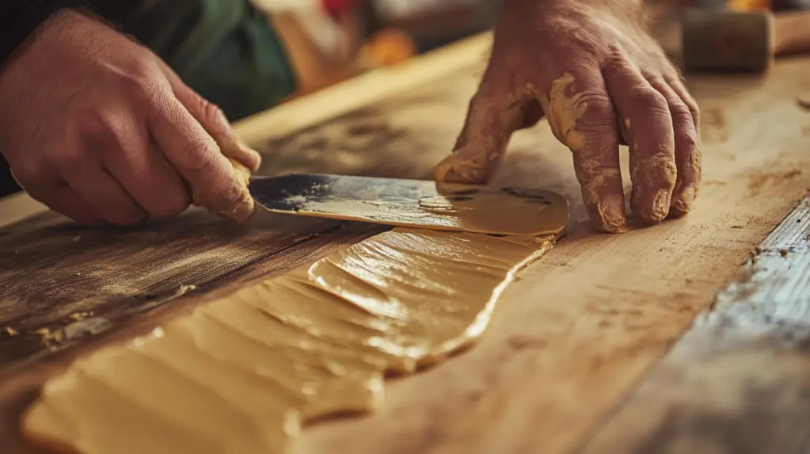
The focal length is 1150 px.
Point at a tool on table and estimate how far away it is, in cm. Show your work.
Pixel: (415, 203)
Endpoints: (249, 188), (568, 215)
Apparent size = √((568 - 249)² + (215 - 188)²) = 320 px
Actual size ≈ 16.0 cm
Distance = focal length × actual size / apparent size = 1150 × 16.0 / 320 = 57.5 cm
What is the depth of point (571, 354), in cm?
45.2
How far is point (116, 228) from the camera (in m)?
0.60
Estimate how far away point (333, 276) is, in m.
0.51
